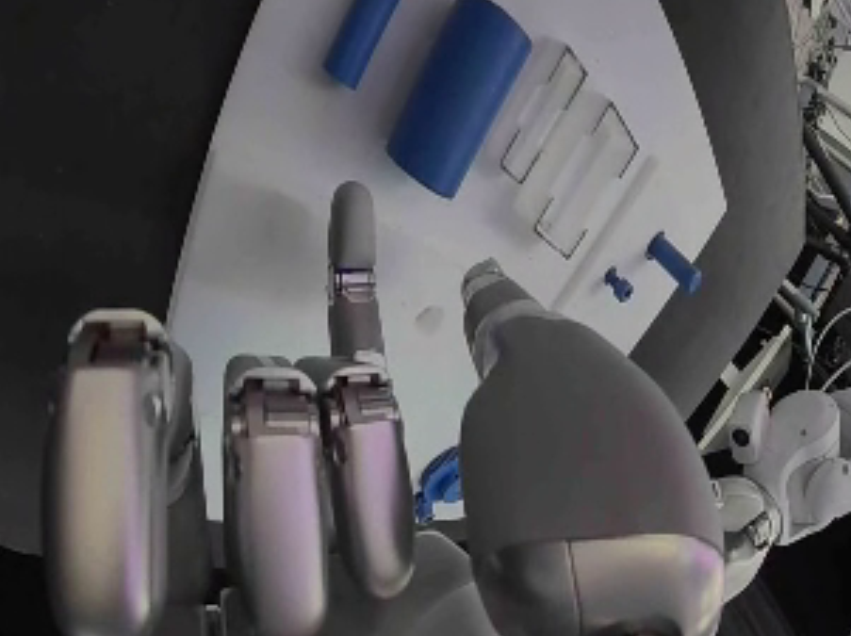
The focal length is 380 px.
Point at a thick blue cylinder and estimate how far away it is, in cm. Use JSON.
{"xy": [479, 52], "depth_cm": 12.1}
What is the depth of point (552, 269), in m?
0.236
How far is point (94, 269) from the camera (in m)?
0.133
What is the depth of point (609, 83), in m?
0.178
